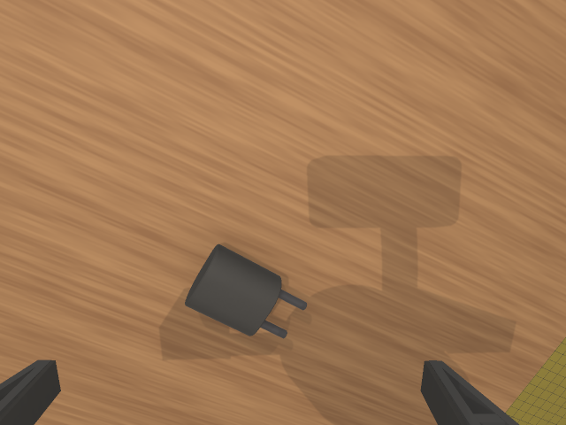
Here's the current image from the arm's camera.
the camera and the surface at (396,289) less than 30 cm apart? Yes
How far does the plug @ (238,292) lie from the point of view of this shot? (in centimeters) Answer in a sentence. Seen from the camera, the plug @ (238,292) lies at a depth of 16.7 cm.
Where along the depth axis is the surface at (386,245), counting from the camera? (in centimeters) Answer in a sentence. Along the camera's viewing axis, the surface at (386,245) is 19.2 cm out.
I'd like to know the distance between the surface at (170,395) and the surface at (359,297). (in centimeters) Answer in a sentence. Measured in 3D, the distance from the surface at (170,395) to the surface at (359,297) is 12.2 cm.
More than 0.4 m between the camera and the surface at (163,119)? No
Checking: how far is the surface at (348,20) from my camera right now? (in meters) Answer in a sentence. The distance between the lens and the surface at (348,20) is 0.159 m.
